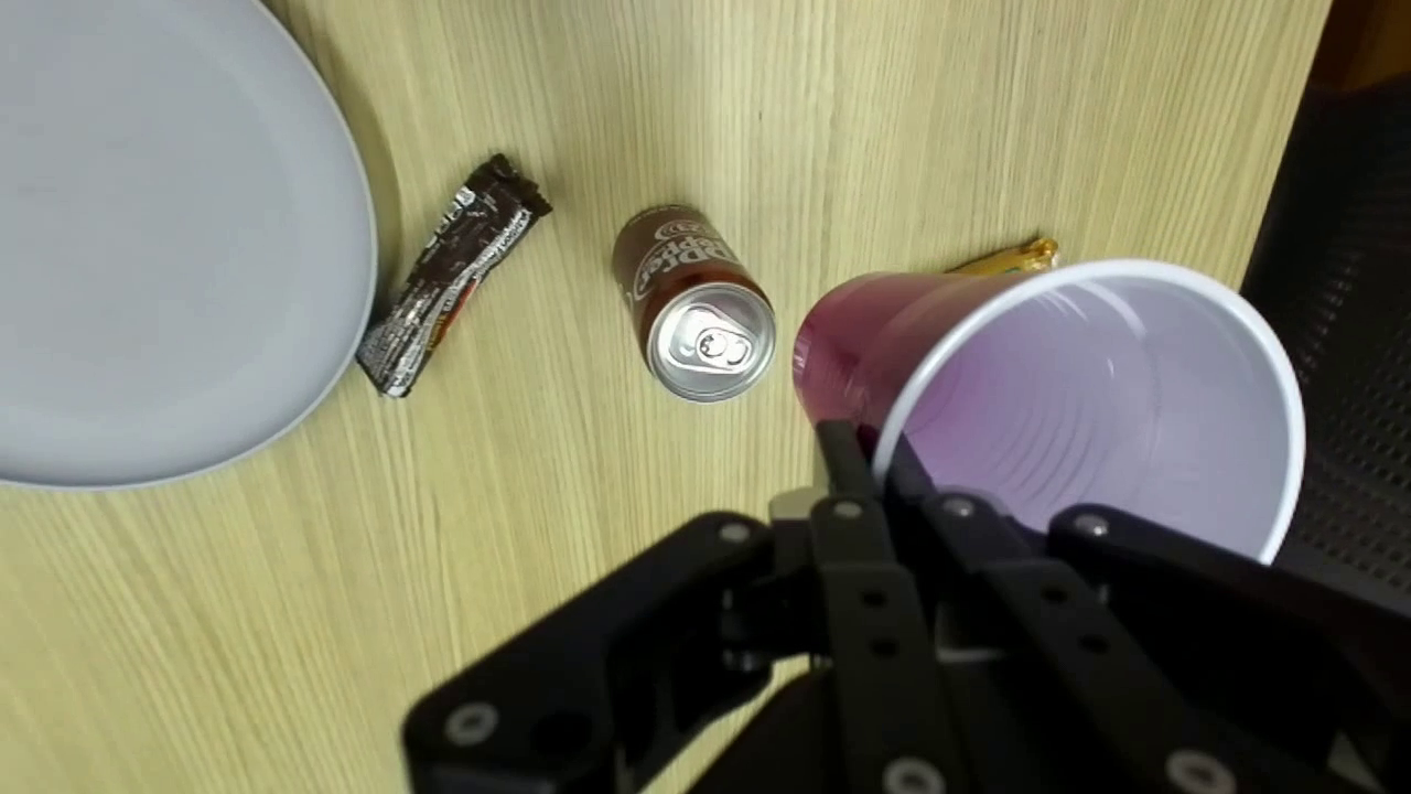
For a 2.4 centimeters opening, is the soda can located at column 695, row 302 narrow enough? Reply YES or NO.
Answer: NO
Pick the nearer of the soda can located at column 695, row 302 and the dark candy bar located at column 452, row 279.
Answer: soda can
